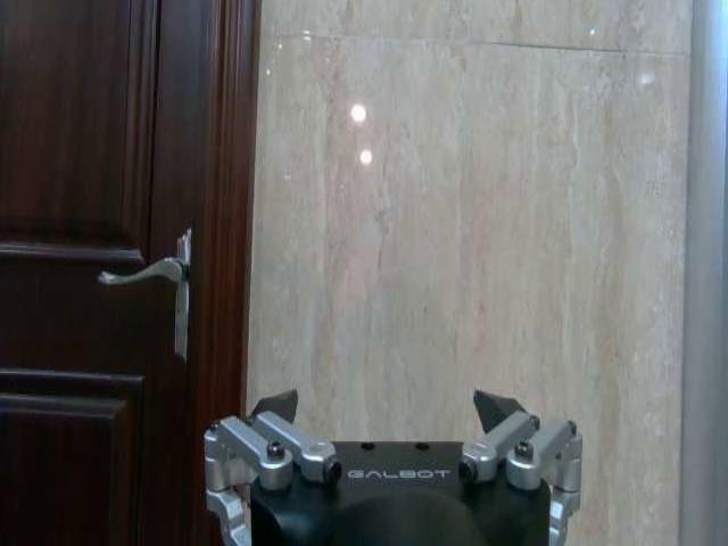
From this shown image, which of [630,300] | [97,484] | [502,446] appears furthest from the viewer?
[97,484]

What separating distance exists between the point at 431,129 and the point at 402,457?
0.35 m

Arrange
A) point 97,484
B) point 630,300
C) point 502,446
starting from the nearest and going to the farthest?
point 502,446
point 630,300
point 97,484

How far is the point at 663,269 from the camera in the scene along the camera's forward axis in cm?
42.3

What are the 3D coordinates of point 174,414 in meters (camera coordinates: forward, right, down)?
(0.532, -0.281, 0.148)

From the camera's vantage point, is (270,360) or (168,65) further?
(168,65)

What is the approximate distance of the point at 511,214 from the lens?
0.43 m

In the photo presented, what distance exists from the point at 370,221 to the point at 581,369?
0.905ft

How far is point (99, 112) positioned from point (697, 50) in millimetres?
784

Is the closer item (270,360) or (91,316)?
(270,360)

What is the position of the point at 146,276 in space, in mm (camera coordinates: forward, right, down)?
(488, -295, -2)

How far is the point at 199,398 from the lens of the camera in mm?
412

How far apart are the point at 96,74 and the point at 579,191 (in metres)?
0.68

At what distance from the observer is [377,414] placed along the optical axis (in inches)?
16.81

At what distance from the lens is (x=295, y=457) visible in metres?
0.13

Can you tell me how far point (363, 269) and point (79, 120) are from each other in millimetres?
470

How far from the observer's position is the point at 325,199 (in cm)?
43.2

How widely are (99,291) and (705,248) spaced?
2.566 feet

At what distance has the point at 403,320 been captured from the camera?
42.8 centimetres

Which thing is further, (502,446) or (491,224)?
(491,224)

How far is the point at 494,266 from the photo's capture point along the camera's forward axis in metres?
0.43

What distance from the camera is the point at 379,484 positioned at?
4.71 inches

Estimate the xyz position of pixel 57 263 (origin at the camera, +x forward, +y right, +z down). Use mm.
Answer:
(539, -459, -17)
